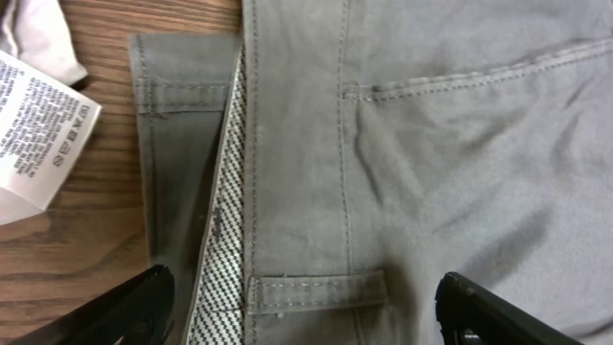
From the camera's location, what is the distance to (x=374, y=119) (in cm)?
14.5

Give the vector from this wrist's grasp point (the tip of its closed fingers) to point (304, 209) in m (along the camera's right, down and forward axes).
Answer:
(-0.001, -0.018, 0.038)

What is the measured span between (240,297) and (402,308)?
7.3 centimetres

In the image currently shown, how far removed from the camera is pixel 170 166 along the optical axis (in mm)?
125

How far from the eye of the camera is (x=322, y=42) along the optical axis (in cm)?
14.0

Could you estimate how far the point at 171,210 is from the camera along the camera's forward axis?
4.88 inches

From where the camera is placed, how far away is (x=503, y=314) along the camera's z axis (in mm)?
67

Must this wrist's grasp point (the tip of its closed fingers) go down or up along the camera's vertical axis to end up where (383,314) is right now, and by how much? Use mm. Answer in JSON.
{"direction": "down", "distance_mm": 30}

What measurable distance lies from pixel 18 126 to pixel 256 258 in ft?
0.30

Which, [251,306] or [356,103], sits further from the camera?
[356,103]

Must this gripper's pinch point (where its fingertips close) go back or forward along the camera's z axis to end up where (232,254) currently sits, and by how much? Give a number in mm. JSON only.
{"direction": "forward", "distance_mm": 29}

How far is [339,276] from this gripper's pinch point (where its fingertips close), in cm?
4.3

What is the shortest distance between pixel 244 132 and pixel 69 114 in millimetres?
59

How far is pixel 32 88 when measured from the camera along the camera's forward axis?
3.81 inches

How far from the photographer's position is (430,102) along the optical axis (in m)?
0.15

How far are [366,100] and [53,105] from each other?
0.390 feet

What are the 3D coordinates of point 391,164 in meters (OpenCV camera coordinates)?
(0.039, -0.004, 0.145)

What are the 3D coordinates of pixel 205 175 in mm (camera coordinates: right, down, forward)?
(-42, 1, 126)

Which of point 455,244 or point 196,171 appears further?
point 455,244

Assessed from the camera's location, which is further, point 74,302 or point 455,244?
point 455,244

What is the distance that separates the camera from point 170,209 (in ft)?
0.41

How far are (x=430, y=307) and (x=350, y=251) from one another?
4.8 centimetres

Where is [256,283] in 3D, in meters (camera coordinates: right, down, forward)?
(-0.021, 0.044, 0.125)

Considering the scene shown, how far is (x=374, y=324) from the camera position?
13.8 cm

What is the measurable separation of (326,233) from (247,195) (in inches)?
1.47
